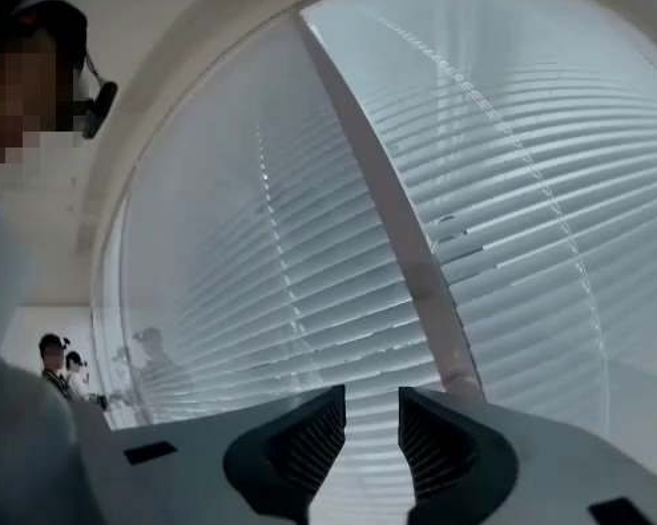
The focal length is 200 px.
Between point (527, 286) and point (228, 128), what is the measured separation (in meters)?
0.536

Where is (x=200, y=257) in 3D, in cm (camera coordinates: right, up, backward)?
(-23.9, 1.3, -35.5)

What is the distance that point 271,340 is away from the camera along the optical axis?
10.02 inches

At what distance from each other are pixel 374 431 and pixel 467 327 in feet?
0.523

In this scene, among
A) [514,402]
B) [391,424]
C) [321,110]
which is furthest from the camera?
[321,110]

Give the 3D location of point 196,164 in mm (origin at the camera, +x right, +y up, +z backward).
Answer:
(-305, 224, -413)

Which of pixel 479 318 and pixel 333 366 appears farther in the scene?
pixel 333 366

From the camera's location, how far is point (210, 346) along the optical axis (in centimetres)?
32.8

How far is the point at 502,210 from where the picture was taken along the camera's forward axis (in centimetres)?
13.7

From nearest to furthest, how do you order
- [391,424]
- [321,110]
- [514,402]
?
[514,402], [391,424], [321,110]

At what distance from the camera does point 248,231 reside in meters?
0.291

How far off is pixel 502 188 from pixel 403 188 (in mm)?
94

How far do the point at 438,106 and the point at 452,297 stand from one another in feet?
0.663

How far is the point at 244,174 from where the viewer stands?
311mm

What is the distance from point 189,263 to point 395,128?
0.417 meters

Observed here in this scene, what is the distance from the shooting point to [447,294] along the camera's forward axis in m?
0.154

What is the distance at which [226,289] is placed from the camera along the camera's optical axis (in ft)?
1.010

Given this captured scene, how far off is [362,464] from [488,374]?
0.652 ft

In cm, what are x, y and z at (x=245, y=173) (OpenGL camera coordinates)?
(-13.5, 14.2, -31.0)

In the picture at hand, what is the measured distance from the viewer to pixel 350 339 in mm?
201

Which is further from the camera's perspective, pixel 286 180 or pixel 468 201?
pixel 286 180

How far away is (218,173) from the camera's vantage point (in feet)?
1.157
